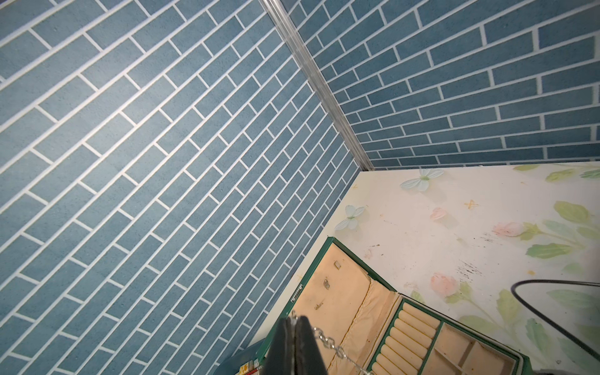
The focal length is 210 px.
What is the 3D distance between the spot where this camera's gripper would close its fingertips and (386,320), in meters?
0.379

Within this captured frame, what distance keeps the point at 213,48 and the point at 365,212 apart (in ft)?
1.976

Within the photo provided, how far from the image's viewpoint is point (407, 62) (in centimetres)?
49.4

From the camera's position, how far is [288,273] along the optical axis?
0.716 m

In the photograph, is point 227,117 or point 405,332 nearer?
point 405,332

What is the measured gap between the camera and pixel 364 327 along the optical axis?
1.266 ft

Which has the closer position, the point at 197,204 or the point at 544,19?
the point at 544,19

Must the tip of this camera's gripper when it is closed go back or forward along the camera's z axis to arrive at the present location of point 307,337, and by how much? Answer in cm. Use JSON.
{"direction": "back", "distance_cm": 1.7}

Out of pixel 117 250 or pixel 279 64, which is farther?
pixel 279 64

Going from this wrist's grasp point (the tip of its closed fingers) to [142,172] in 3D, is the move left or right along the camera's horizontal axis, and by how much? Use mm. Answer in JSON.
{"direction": "left", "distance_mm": 337}

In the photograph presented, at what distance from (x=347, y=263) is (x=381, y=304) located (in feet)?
0.321

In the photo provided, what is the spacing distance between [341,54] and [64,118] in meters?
0.640

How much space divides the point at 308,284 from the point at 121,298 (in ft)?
1.380

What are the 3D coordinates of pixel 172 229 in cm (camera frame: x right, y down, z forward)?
(-29.5, 6.5, 51.3)

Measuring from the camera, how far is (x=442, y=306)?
1.308ft

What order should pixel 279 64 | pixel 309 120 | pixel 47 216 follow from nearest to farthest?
pixel 47 216, pixel 279 64, pixel 309 120

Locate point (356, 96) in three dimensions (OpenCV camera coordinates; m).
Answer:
(0.198, -0.304, 0.654)

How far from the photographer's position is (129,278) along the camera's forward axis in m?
0.470

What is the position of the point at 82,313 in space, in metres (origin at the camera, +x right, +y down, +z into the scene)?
(-0.431, 0.214, 0.428)

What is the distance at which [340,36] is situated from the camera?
1.791 ft

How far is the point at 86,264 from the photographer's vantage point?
427 mm

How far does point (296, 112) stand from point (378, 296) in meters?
0.536

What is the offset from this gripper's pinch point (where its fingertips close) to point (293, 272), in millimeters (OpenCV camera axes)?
(1, 179, 633)

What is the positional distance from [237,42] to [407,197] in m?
0.616

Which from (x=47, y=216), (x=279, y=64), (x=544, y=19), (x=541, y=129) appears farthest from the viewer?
(x=279, y=64)

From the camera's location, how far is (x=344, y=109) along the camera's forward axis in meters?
0.723

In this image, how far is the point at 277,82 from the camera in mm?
627
